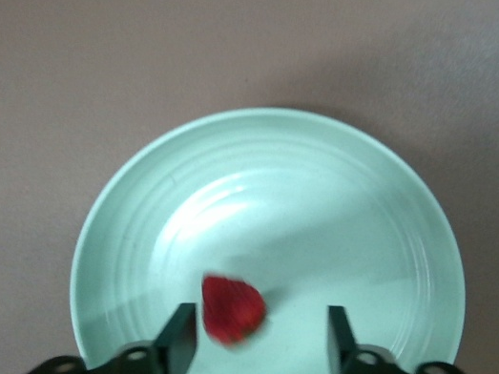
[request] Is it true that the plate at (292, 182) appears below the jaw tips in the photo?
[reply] no
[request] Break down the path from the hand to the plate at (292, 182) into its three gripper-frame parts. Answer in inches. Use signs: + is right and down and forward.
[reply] (0.6, -2.6, 1.5)
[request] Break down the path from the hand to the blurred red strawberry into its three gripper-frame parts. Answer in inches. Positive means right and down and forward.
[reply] (-0.5, -0.4, 0.4)
